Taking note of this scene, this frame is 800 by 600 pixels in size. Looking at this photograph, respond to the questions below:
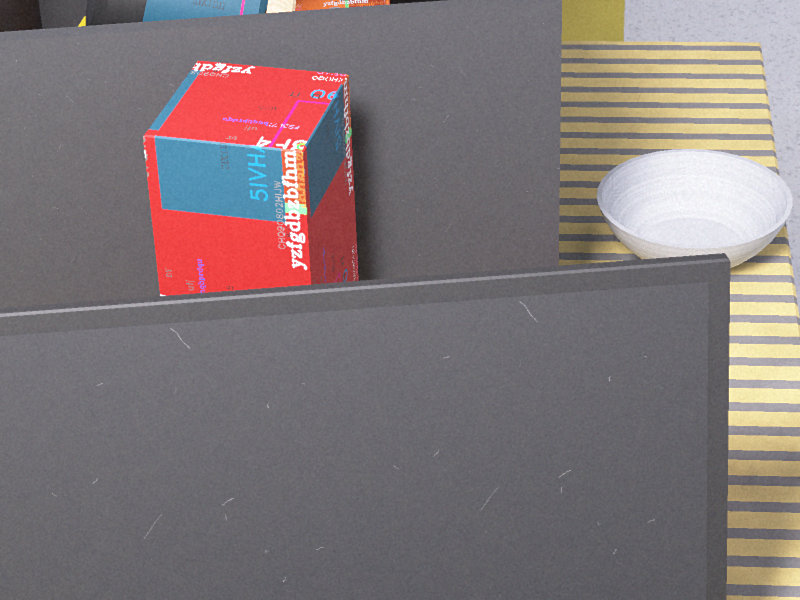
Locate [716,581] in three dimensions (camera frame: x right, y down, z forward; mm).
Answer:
(135, 120, 916)

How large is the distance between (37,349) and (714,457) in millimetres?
282

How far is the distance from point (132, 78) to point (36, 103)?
49 millimetres

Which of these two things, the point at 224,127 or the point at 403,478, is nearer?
the point at 403,478

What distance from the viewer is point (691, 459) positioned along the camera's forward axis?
35.13 inches

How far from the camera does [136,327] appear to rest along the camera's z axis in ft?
2.785

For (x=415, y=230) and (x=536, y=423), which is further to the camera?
(x=415, y=230)

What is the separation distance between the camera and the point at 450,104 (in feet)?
3.519

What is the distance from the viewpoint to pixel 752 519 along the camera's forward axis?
1057 millimetres

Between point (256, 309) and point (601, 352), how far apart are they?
0.141 meters

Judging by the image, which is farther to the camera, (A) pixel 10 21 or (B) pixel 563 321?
(A) pixel 10 21

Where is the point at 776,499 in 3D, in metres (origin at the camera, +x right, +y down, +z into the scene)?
(0.188, 0.100, 1.070)

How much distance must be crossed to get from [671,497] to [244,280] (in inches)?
8.98

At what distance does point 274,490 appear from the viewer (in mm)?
881

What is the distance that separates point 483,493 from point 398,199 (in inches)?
9.86

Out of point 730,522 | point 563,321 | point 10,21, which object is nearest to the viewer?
point 563,321

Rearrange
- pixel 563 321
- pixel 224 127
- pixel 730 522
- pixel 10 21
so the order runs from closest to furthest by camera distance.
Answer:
pixel 563 321
pixel 224 127
pixel 730 522
pixel 10 21

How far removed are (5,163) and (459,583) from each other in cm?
33.2

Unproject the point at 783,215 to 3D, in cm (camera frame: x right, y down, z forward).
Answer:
(22.0, -4.8, 122.6)

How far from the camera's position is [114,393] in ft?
2.818

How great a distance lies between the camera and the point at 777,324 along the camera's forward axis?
119.9 cm

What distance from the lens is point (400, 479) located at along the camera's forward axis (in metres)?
0.884

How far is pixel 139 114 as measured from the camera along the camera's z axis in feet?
3.472
